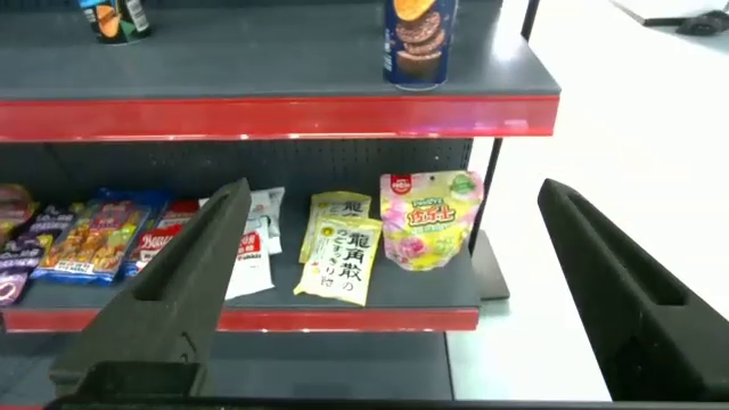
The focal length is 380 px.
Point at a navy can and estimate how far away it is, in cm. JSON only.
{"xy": [420, 41], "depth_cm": 32.3}
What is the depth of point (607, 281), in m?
0.088
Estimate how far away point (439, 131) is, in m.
0.369
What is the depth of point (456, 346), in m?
1.118
